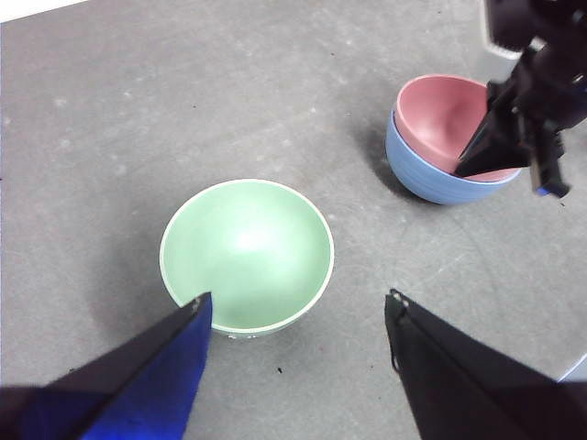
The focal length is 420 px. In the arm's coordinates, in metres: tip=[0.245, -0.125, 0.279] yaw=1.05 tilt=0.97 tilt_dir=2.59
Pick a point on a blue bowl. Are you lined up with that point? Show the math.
Blue bowl: pixel (431, 183)
Going straight down, the gripper lands at: (285, 437)
Offset right in the picture ≈ 0.145 m
Offset up in the picture ≈ 0.224 m
Picture right, in the arm's axes = (cos(yaw), sin(yaw)) = (cos(1.05), sin(1.05)) = (0.498, 0.867)
Picture up, in the arm's axes = (-sin(yaw), cos(yaw)) = (-0.867, 0.498)
Move = offset right × picture right + offset up × picture up = 0.145 × (0.498, 0.867) + 0.224 × (-0.867, 0.498) = (-0.122, 0.237) m
Target = tip + move = (0.245, -0.125) + (-0.122, 0.237) = (0.123, 0.112) m
Distance to move = √((-0.122)² + 0.237²) = 0.267 m
Lined up (within 0.02 m)? 0.267 ≥ 0.02, so no
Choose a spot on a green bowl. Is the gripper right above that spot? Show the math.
Green bowl: pixel (249, 242)
Going straight down, the gripper lands at: (285, 437)
Offset right in the picture ≈ -0.041 m
Offset up in the picture ≈ 0.176 m
Picture right, in the arm's axes = (cos(yaw), sin(yaw)) = (cos(1.05), sin(1.05)) = (0.498, 0.867)
Picture up, in the arm's axes = (-sin(yaw), cos(yaw)) = (-0.867, 0.498)
Move = offset right × picture right + offset up × picture up = -0.041 × (0.498, 0.867) + 0.176 × (-0.867, 0.498) = (-0.173, 0.052) m
Target = tip + move = (0.245, -0.125) + (-0.173, 0.052) = (0.072, -0.073) m
Distance to move = √((-0.173)² + 0.052²) = 0.181 m
Lined up (within 0.02 m)? 0.181 ≥ 0.02, so no
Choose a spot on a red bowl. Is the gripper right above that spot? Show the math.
Red bowl: pixel (441, 109)
Going straight down, the gripper lands at: (285, 437)
Offset right in the picture ≈ 0.178 m
Offset up in the picture ≈ 0.341 m
Picture right, in the arm's axes = (cos(yaw), sin(yaw)) = (cos(1.05), sin(1.05)) = (0.498, 0.867)
Picture up, in the arm's axes = (-sin(yaw), cos(yaw)) = (-0.867, 0.498)
Move = offset right × picture right + offset up × picture up = 0.178 × (0.498, 0.867) + 0.341 × (-0.867, 0.498) = (-0.207, 0.324) m
Target = tip + move = (0.245, -0.125) + (-0.207, 0.324) = (0.038, 0.199) m
Distance to move = √((-0.207)² + 0.324²) = 0.384 m
Lined up (within 0.02 m)? 0.384 ≥ 0.02, so no
